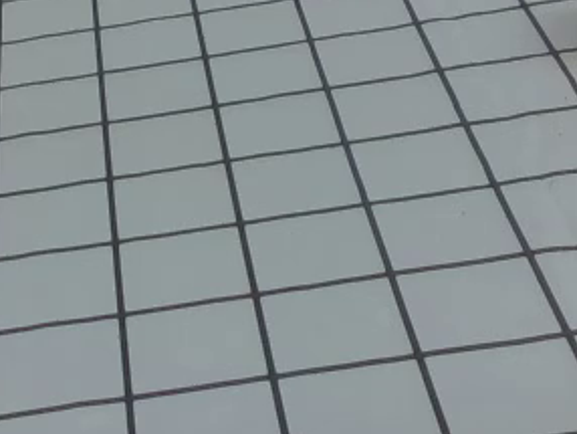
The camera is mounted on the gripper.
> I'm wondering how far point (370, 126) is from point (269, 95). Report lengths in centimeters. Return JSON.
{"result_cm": 5.5}
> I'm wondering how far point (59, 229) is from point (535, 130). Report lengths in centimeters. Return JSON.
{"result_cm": 21.5}
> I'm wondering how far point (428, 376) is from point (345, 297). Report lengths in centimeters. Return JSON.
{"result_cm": 5.1}
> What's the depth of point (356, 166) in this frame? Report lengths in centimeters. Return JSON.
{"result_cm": 54.9}
